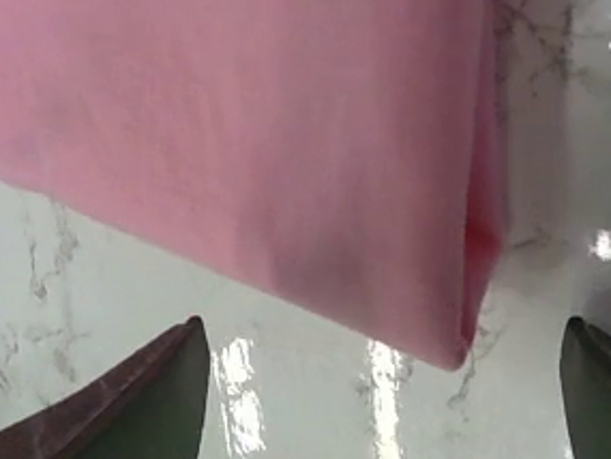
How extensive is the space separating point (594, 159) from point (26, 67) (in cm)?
13.2

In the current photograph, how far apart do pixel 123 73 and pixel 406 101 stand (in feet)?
0.233

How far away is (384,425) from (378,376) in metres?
0.014

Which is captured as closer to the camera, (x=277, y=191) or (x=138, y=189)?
(x=277, y=191)

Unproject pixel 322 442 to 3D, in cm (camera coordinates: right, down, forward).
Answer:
(0.5, 5.5, 21.5)

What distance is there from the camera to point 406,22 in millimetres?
126

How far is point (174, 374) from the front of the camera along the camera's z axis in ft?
0.424

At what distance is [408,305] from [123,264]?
4.65 inches

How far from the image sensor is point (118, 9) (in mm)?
171

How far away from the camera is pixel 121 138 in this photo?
0.186 meters

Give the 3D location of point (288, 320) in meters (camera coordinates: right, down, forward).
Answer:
(-0.004, 0.022, 0.203)

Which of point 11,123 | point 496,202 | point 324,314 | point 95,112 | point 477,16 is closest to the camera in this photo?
point 477,16

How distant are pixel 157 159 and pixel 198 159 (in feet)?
0.043

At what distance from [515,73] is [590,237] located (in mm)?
30

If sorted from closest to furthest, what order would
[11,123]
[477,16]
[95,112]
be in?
[477,16]
[95,112]
[11,123]

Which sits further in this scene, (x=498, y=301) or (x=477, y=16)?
(x=498, y=301)

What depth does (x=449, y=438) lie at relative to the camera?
0.598 ft

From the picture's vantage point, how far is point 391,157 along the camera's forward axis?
13.8 cm

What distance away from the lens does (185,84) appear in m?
0.166

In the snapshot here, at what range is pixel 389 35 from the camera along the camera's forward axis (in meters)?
0.129

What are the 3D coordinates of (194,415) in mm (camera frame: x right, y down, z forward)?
(-18, 31, 141)

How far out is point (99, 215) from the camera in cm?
20.2

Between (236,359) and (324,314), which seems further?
(236,359)
